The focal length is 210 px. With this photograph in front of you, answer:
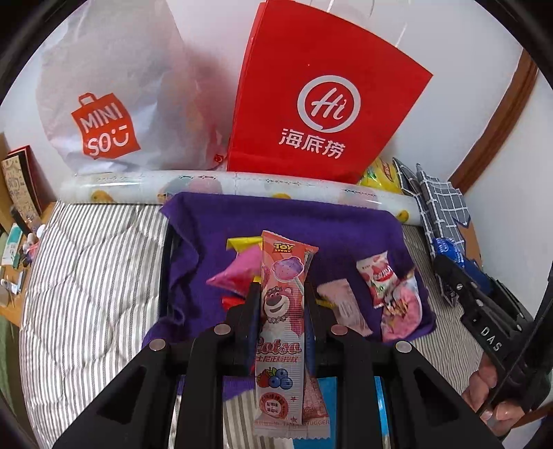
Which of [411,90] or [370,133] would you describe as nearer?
[411,90]

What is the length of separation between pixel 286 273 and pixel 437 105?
538 mm

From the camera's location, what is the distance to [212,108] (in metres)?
0.274

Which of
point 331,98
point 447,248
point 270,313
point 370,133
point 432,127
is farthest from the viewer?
point 432,127

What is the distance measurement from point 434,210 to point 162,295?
44.7 centimetres

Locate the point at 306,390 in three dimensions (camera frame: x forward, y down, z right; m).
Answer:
(0.075, 0.068, 0.011)

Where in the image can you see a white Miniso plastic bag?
[114,103]

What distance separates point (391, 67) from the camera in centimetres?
17.4

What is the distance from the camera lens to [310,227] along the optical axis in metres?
0.295

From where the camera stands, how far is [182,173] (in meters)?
0.233

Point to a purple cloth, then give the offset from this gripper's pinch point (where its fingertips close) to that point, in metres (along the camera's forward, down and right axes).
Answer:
(276, 214), offset (0.149, -0.062, -0.005)

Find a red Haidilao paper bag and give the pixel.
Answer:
(318, 96)

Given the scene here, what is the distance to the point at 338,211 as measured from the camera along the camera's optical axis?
0.992 ft

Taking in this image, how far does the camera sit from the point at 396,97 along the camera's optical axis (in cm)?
20.9

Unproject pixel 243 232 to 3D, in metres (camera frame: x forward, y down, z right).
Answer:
(0.262, -0.003, -0.046)

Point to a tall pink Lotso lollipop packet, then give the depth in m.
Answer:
[282,311], 0.098 m

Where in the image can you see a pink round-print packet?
(404, 311)

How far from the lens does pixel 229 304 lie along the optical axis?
189 millimetres

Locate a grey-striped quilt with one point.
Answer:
[96, 276]

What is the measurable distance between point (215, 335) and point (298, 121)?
26.3cm

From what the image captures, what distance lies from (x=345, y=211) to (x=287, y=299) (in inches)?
9.22

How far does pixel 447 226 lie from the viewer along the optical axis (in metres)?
0.380

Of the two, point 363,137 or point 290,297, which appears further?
point 363,137
